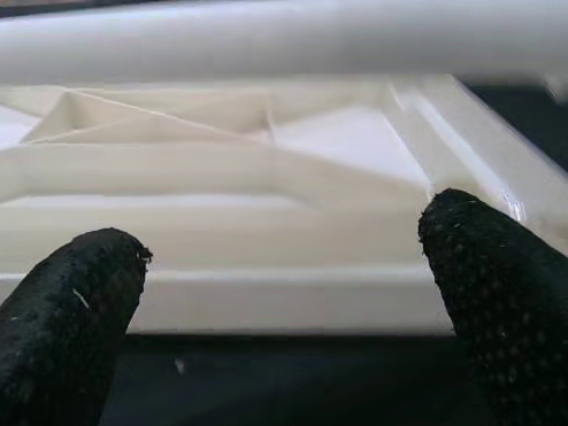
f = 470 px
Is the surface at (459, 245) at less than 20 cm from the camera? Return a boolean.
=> True
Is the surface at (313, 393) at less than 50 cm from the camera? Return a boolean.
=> True
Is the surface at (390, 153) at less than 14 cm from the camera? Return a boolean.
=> False
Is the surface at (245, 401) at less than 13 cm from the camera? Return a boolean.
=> False
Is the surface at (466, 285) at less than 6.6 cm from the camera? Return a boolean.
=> False
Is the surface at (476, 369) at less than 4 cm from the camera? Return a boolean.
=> False
